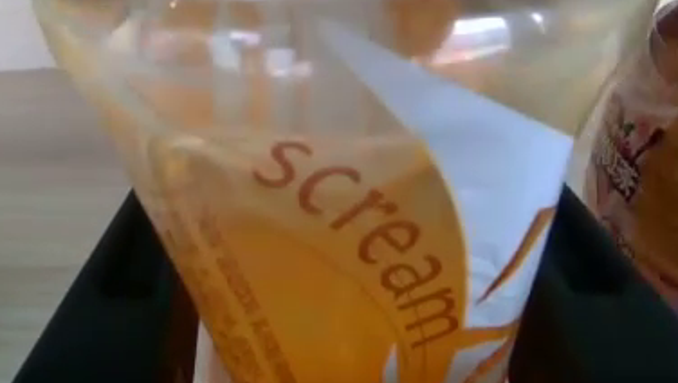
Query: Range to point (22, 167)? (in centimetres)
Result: 36.3 cm.
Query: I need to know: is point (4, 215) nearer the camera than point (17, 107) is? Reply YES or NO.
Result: YES.
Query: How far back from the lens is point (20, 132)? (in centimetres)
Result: 38.7 cm.
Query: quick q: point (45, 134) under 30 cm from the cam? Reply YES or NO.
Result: NO.
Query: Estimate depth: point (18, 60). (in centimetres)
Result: 45.2 cm.
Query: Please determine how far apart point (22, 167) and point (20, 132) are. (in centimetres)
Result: 3.7 cm.
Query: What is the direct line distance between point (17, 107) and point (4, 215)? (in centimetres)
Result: 11.3 cm.
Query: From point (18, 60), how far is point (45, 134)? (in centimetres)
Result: 11.0 cm.
